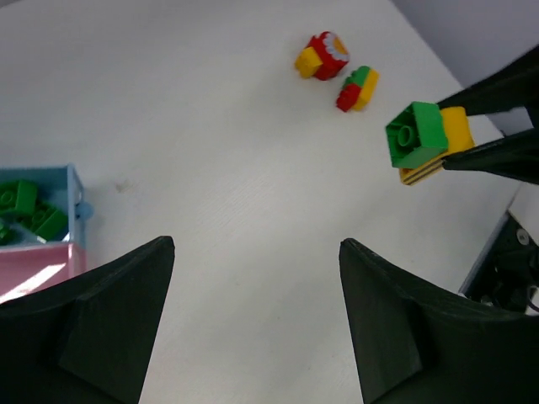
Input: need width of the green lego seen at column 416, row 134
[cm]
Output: 3.5 centimeters
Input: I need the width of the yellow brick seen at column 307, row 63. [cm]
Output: 3.6 centimeters
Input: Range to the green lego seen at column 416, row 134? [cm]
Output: 20.1 centimeters
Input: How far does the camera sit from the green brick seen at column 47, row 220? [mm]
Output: 316 millimeters
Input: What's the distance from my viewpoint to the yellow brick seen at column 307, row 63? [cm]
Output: 48.9 centimeters
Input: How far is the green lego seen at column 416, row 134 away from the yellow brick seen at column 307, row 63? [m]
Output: 0.335 meters
